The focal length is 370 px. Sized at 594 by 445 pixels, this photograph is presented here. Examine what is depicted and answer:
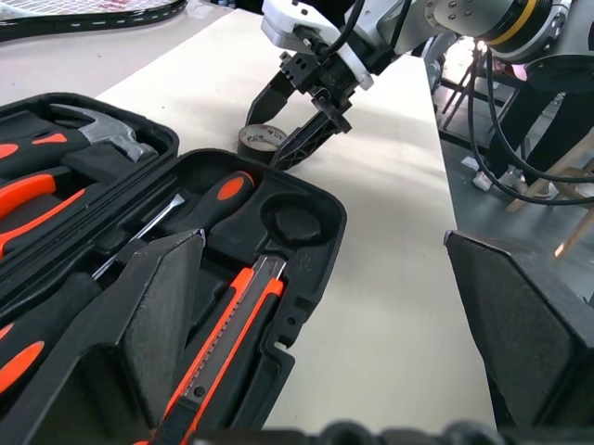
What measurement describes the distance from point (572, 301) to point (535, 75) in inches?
12.01

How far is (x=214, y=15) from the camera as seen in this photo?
0.632 meters

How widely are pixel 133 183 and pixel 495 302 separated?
24.1 centimetres

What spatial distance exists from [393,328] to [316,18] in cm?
22.4

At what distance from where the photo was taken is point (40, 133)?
0.284m

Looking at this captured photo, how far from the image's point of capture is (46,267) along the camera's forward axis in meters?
0.195

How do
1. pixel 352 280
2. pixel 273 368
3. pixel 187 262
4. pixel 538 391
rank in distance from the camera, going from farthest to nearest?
1. pixel 352 280
2. pixel 273 368
3. pixel 187 262
4. pixel 538 391

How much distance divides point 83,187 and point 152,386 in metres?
0.240

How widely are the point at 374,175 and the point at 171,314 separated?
0.960ft

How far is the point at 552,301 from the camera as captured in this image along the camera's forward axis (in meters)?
0.064

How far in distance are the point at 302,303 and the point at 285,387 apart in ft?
0.151

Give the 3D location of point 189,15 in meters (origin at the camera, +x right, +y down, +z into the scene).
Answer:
(-0.180, -0.352, 0.610)

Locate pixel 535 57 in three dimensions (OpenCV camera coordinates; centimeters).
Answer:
(18.9, -13.2, 28.7)

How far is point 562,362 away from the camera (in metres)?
0.060

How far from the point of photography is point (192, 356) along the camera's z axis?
18.5 centimetres

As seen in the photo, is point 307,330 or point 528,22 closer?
point 307,330

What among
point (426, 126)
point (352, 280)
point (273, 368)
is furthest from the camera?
point (426, 126)

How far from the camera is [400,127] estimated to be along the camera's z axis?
1.432 ft

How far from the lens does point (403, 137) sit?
0.417m

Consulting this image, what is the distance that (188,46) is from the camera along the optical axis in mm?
504

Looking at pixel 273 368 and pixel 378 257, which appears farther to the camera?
pixel 378 257

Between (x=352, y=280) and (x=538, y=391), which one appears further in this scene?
(x=352, y=280)

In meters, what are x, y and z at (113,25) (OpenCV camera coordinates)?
(-0.258, -0.281, 0.509)
